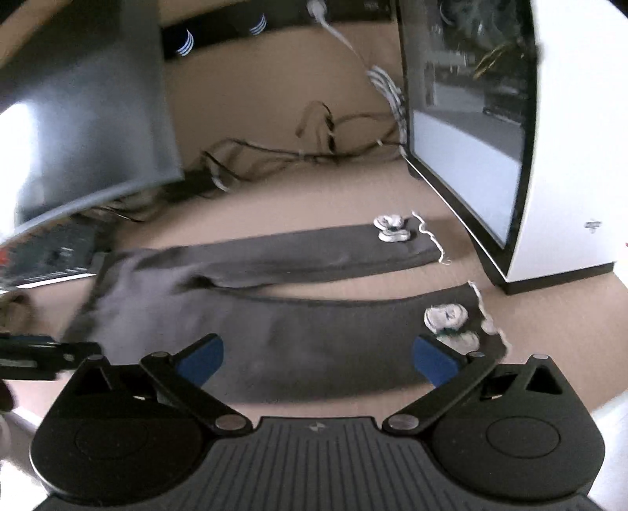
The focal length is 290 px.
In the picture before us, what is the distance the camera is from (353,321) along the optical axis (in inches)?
9.80

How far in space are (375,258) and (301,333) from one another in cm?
11.8

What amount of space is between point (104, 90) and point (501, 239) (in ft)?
1.85

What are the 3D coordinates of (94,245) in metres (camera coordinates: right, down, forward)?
(-0.376, -0.031, 0.384)

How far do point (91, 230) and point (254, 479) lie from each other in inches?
21.66

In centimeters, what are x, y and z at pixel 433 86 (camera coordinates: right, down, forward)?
(15.6, -24.3, 33.1)

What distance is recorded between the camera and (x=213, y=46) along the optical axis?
1.424 feet

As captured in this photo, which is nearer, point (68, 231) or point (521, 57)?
point (521, 57)

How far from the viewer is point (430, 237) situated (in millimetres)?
318

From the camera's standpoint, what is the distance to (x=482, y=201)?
0.27 meters

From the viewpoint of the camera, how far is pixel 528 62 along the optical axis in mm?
130

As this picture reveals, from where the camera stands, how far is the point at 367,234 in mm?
350

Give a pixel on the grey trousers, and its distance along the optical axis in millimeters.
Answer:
(298, 338), 243 millimeters

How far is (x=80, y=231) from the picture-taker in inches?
16.27

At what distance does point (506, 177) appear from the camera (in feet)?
0.69

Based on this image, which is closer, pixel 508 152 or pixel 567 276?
pixel 508 152

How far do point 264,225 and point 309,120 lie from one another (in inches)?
10.34

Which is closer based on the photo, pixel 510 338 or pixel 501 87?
pixel 501 87
